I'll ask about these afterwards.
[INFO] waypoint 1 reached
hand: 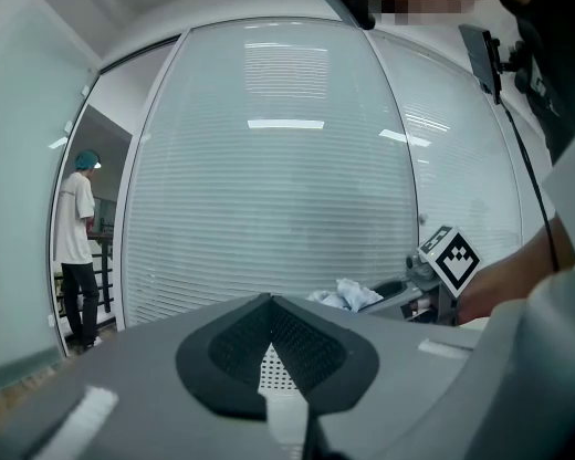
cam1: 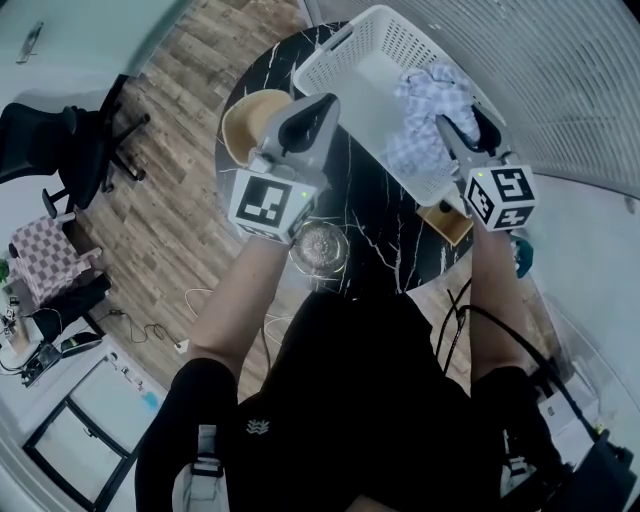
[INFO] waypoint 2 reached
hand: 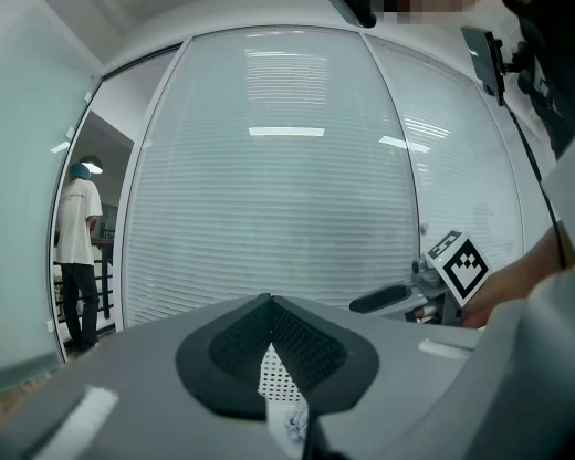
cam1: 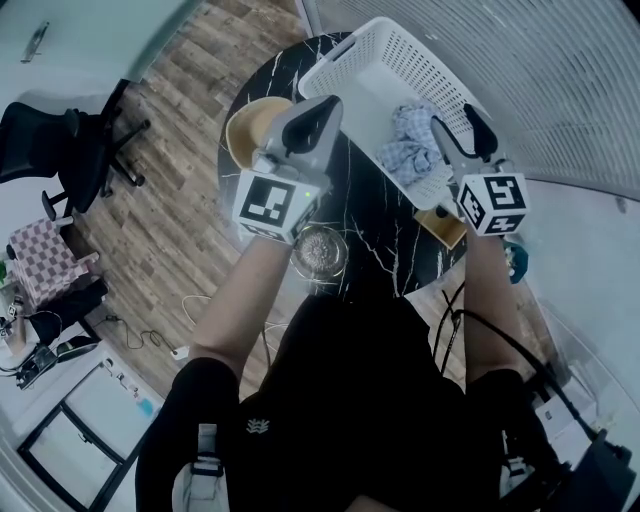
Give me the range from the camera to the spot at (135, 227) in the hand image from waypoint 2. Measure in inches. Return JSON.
{"answer_in": 19.4}
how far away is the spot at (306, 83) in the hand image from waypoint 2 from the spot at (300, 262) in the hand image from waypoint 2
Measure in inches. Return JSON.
{"answer_in": 28.8}
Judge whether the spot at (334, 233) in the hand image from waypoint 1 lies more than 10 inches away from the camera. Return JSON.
{"answer": true}
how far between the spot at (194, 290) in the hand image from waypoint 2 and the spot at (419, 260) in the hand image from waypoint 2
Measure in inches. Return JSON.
{"answer_in": 23.6}
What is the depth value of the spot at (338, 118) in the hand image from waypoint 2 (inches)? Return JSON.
{"answer_in": 22.0}
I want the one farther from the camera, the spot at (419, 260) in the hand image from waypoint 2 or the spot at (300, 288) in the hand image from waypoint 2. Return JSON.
{"answer": "spot at (300, 288) in the hand image from waypoint 2"}
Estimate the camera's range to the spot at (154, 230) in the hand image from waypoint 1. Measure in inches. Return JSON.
{"answer_in": 19.5}
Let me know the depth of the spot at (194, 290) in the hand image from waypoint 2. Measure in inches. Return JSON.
{"answer_in": 19.5}
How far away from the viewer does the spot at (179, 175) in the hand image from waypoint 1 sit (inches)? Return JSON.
{"answer_in": 19.9}
